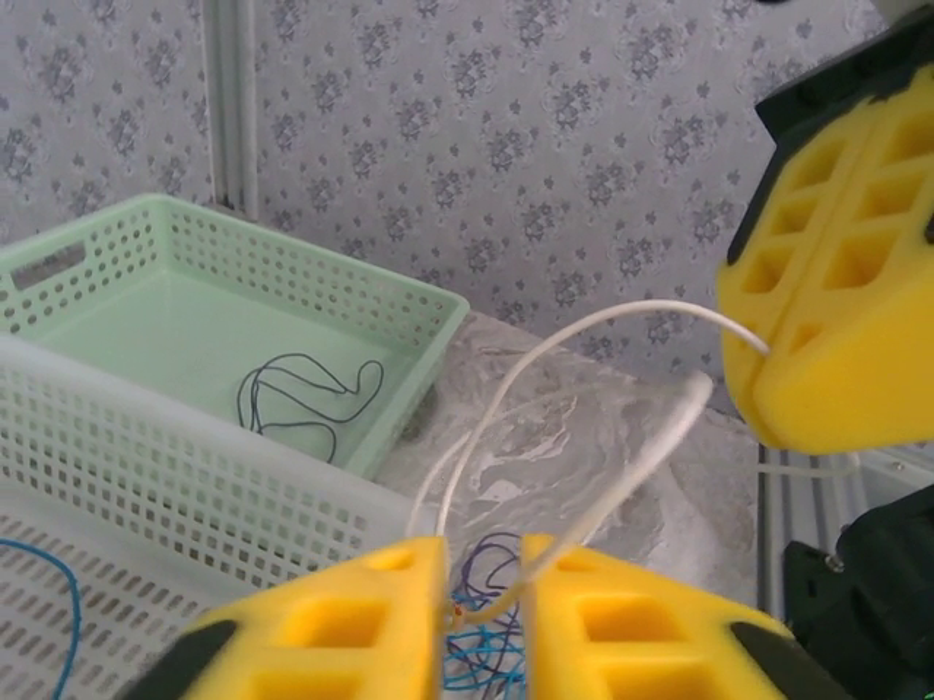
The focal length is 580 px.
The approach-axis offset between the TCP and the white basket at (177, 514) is 7.2 inches.
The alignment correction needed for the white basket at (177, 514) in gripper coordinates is 6.9 inches left and 6.1 inches down.
